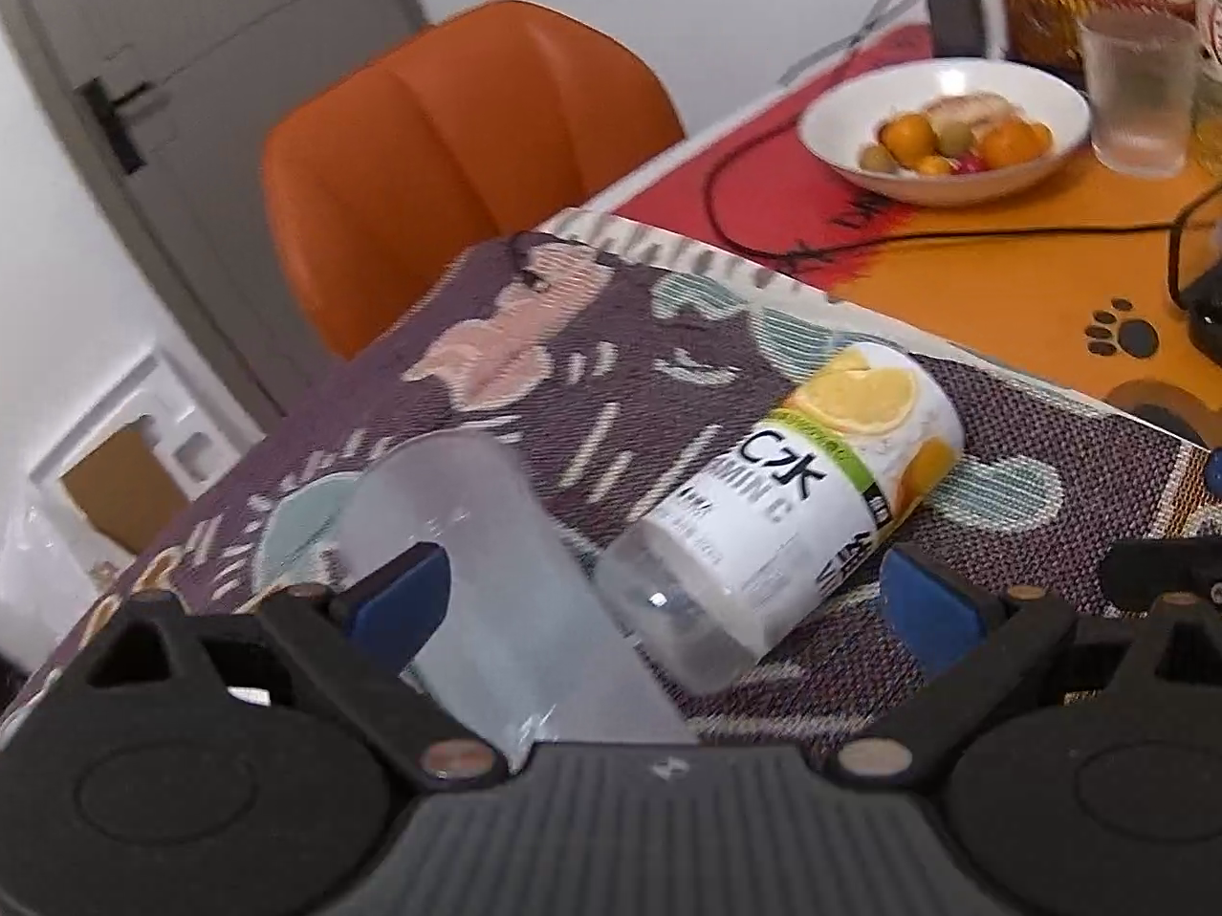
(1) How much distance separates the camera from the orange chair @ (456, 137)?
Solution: 72.5 centimetres
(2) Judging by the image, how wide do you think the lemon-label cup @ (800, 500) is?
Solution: 5.6 centimetres
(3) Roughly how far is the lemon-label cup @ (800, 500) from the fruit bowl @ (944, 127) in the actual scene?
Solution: 33.3 centimetres
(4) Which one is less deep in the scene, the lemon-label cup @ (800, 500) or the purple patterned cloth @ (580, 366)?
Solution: the lemon-label cup
